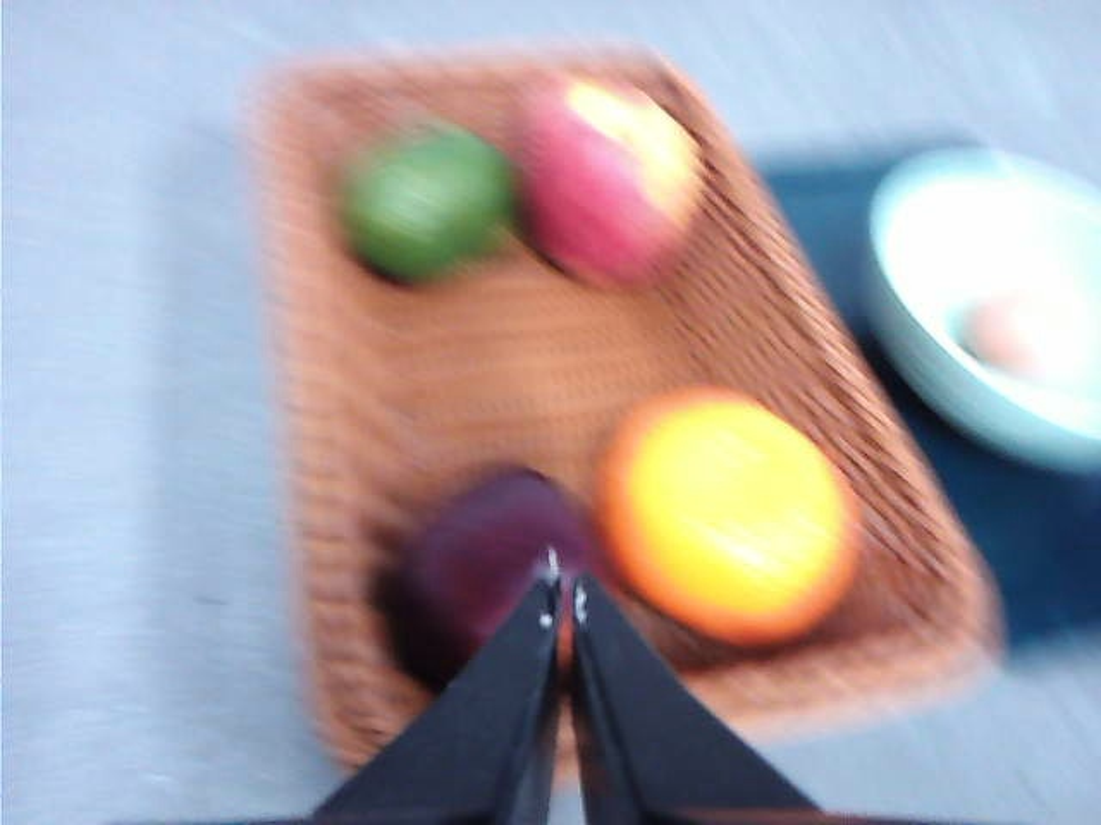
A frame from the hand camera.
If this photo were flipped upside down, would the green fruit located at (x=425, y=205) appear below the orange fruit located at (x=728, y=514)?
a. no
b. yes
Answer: b
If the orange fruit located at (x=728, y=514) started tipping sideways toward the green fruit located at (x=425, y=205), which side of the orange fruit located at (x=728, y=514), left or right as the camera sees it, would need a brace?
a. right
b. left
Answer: b
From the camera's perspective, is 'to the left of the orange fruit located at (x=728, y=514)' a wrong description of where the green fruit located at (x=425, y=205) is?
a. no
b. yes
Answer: a
